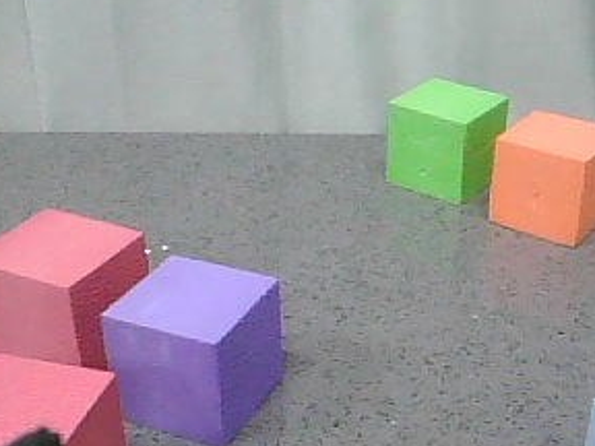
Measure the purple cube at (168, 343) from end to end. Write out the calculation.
Physical span ≈ 9.1 cm
Edge pixels: (105, 329), (282, 370)
Apparent span = √((282 − 105)² + (370 − 329)²) = 182 px
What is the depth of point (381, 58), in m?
0.76
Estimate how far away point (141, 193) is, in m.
0.69
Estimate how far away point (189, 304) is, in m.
0.46
